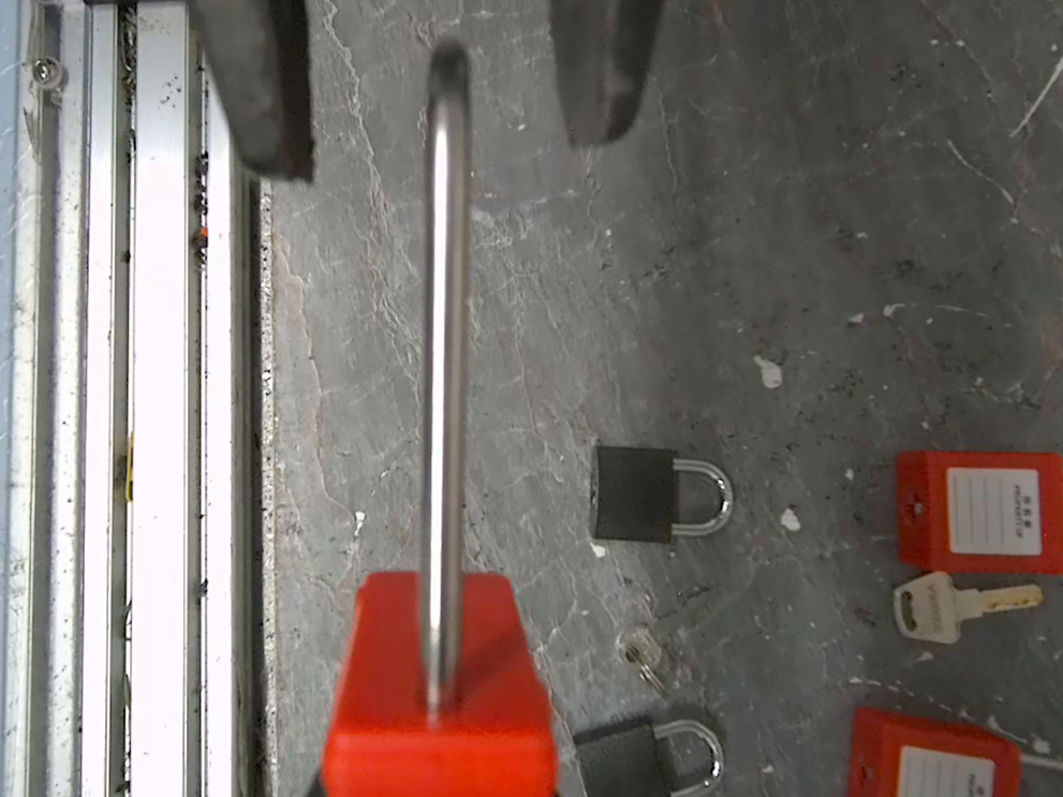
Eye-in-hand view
Give your best guess for how wide the white paper label seen at (995, 500) is.
3.1 cm.
